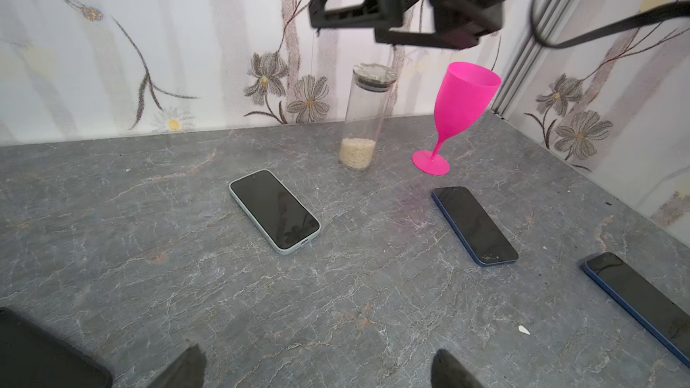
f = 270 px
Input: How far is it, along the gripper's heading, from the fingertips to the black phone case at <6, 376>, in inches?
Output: The black phone case at <6, 376>: 3.4 in.
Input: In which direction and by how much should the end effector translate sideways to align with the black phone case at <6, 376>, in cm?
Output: From here, 26.8 cm left.
